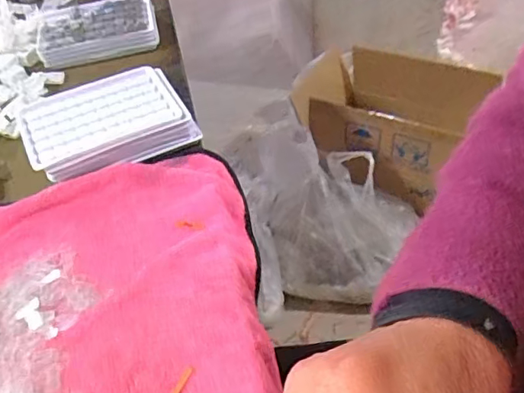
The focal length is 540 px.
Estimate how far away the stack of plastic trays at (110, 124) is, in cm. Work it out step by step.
Edge pixels: (25, 151), (182, 101)
Real span ≈ 15.0 cm
Span in the image = √((182 − 25)² + (151 − 101)²) = 165 px
Distance = focal length × real span ÷ span in the image = 540 × 15.0 ÷ 165 = 49.1 cm
